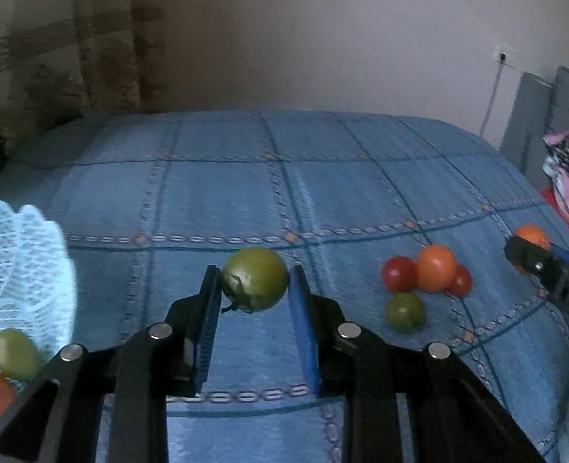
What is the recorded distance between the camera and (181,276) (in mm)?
213

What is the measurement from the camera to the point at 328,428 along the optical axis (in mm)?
150

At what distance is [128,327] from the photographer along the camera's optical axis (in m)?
0.174

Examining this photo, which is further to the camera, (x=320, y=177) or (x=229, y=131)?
(x=229, y=131)

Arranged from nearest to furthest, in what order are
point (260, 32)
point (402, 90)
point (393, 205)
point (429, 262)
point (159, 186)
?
point (429, 262), point (159, 186), point (393, 205), point (260, 32), point (402, 90)

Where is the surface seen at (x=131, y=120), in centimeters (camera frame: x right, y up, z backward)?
(-23.6, 16.9, -39.6)

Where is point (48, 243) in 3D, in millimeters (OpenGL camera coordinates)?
(-161, -13, -159)

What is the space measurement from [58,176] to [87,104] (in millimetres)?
280

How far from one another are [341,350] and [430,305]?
0.595 feet

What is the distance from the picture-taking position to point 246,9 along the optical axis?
0.826 metres

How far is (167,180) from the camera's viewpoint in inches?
11.39

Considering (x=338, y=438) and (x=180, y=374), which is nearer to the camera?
(x=180, y=374)

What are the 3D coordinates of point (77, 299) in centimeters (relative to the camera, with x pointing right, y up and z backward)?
(-14.9, -5.4, -17.8)

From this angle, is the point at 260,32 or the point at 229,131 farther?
the point at 260,32

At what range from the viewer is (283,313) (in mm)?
206

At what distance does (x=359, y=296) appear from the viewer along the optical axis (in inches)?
8.80

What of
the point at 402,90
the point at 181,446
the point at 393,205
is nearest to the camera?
the point at 181,446

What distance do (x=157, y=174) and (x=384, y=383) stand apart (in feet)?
0.988

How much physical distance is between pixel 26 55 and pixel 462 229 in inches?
26.68

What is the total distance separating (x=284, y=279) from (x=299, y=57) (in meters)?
1.077

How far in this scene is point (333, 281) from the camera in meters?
0.232

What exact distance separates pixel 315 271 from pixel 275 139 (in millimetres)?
220

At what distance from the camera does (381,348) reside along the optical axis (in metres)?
0.072
